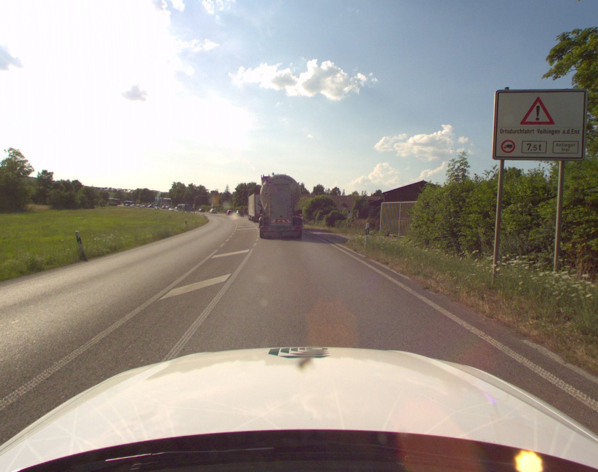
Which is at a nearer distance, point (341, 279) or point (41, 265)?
point (341, 279)

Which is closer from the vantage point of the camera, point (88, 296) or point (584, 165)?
point (88, 296)

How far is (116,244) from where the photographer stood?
16.7m

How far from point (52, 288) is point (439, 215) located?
42.8ft

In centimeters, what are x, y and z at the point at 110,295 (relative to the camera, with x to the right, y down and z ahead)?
(-359, 110, 693)

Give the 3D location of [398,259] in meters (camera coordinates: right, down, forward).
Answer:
(2.93, 0.66, 10.91)

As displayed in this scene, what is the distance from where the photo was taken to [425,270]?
8.86 meters

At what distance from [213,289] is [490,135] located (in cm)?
598

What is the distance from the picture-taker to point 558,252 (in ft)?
28.8

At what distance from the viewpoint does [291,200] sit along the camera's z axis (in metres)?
21.1

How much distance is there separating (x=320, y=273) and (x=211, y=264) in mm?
3658

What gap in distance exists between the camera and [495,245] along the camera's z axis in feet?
36.0

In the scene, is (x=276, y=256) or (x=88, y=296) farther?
(x=276, y=256)

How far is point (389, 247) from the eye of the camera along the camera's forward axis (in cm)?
1271

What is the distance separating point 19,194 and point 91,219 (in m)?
31.0

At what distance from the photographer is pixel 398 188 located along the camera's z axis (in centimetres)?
6034

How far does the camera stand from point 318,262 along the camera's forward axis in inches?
444

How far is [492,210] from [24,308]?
1211 centimetres

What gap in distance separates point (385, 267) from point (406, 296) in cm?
353

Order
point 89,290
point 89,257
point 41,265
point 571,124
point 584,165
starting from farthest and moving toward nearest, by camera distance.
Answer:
point 89,257 → point 41,265 → point 584,165 → point 89,290 → point 571,124

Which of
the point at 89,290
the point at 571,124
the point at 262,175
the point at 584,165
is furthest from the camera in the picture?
the point at 262,175

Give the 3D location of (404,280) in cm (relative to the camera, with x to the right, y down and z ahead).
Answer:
(233, 95, 818)

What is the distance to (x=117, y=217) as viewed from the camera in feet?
207
